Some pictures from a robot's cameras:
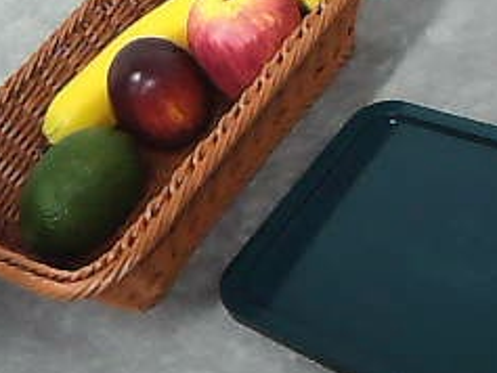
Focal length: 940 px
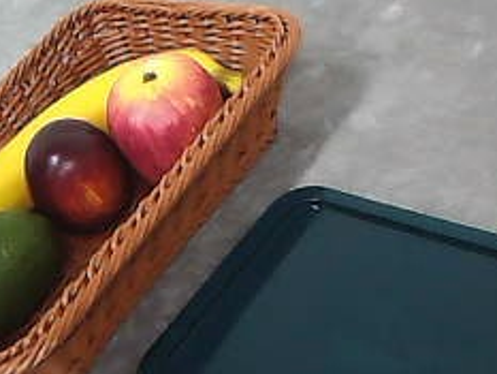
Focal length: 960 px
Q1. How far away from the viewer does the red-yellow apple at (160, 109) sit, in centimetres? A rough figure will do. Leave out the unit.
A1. 54

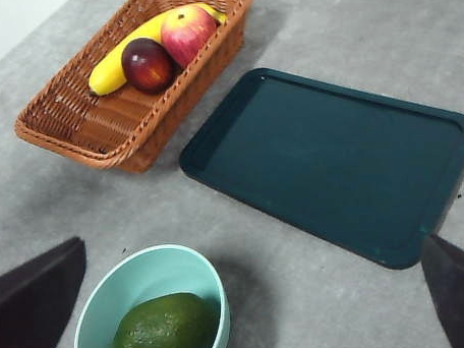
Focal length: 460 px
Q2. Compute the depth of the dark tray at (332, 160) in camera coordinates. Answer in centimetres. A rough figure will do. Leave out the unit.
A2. 44

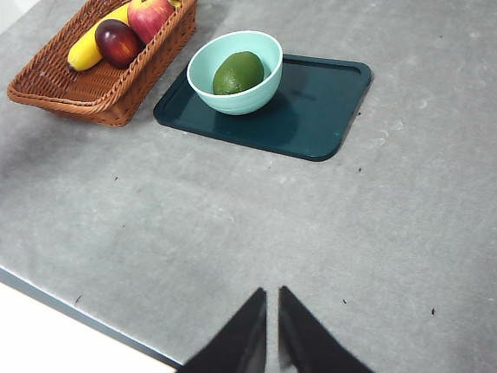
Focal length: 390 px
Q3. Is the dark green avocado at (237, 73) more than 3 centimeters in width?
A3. Yes

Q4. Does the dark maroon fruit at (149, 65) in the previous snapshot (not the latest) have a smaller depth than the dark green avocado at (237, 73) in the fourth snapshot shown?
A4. No

